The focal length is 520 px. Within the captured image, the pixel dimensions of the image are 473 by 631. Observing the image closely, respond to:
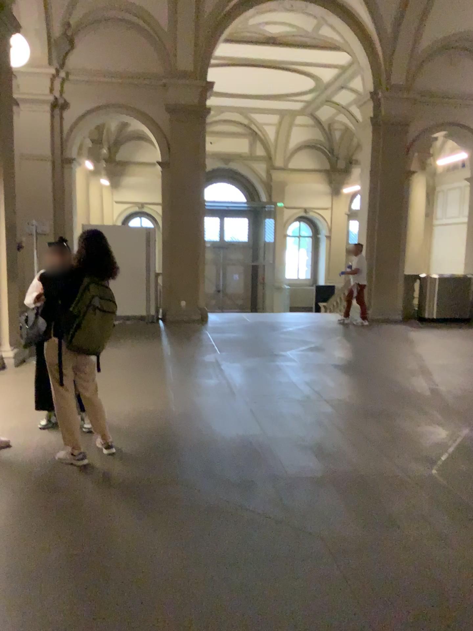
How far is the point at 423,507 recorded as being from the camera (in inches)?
123

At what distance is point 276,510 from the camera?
3.06 m

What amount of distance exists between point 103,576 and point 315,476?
161cm

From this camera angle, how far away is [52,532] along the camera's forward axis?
277 cm

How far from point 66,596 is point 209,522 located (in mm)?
866

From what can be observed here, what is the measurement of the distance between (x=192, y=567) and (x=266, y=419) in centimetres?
226

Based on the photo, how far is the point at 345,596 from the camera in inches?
91.0

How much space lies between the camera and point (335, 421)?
183 inches

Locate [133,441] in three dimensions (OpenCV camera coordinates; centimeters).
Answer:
(-81, 99, 408)

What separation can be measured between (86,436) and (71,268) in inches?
55.4

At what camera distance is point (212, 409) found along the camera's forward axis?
492 cm

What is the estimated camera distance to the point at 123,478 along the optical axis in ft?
11.3

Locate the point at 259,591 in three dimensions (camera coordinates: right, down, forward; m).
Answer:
(0.09, 1.23, 2.33)

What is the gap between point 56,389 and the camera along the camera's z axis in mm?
3539

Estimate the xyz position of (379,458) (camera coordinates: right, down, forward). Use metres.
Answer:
(1.04, 1.07, 3.85)

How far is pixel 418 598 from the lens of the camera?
2.30 metres
